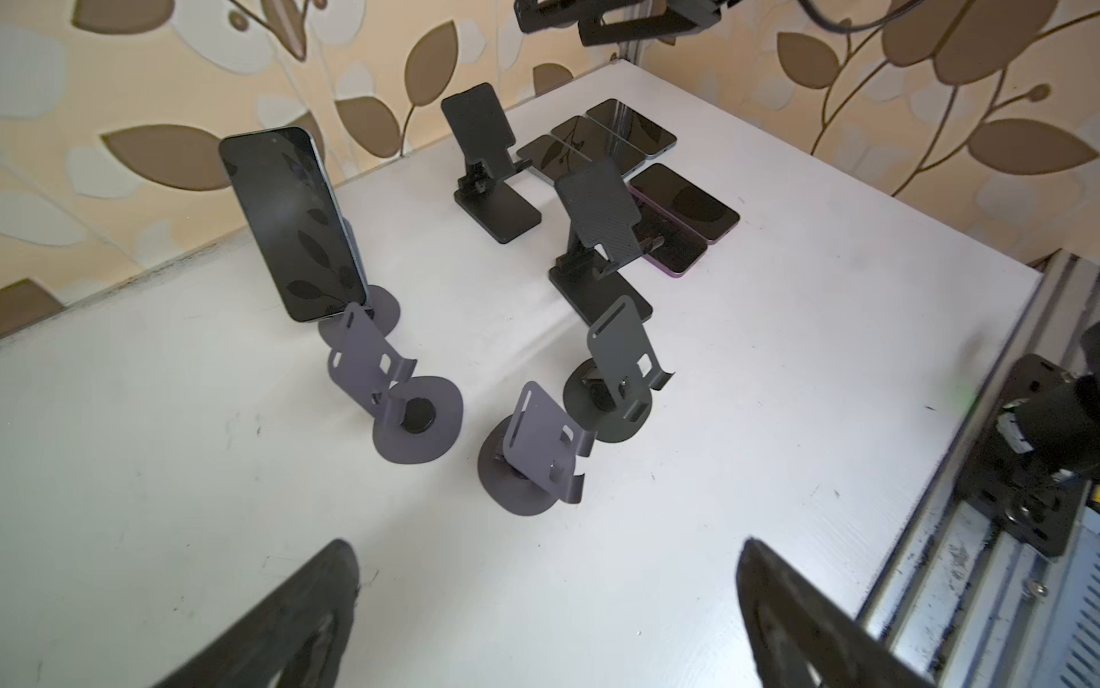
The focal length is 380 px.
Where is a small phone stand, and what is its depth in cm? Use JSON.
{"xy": [533, 448], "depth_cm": 27.4}
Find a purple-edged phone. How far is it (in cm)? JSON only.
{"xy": [674, 256], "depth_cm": 46.9}
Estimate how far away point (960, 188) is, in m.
0.536
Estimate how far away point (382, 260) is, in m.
0.470
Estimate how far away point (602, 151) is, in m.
0.578
